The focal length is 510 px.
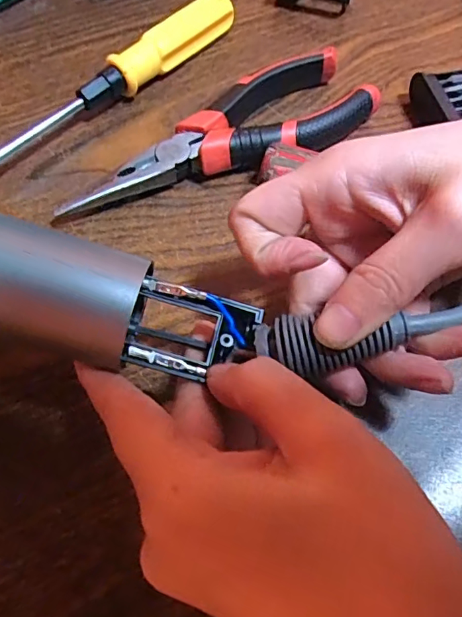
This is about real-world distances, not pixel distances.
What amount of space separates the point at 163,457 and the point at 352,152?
0.347 ft

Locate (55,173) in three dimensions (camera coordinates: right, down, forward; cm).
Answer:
(-8.3, -6.3, 23.9)

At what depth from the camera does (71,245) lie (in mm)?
163

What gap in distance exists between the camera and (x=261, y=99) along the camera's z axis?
0.859ft

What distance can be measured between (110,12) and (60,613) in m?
0.297

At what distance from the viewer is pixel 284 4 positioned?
0.298 metres

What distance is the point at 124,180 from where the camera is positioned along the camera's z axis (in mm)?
223

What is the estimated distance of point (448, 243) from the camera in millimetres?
142

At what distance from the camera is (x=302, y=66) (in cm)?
25.5

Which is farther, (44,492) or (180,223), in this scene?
(180,223)

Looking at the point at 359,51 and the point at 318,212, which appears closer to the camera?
the point at 318,212

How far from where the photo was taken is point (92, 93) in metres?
0.246

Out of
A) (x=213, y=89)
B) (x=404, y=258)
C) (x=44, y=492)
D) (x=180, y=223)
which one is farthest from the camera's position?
(x=213, y=89)

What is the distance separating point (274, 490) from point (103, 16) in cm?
28.4

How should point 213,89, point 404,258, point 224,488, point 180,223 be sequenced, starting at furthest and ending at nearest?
point 213,89, point 180,223, point 404,258, point 224,488

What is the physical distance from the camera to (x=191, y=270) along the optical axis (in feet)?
0.707

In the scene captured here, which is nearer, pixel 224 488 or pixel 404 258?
pixel 224 488

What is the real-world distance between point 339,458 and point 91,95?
20.8 centimetres

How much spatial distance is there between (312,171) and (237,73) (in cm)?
14.2

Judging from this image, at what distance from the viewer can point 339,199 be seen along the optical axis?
158mm

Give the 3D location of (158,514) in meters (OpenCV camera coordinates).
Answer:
(-0.017, 0.047, 0.116)

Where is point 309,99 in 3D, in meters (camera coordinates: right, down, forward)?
(0.041, -0.109, 0.264)

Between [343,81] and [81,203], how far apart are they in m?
0.154
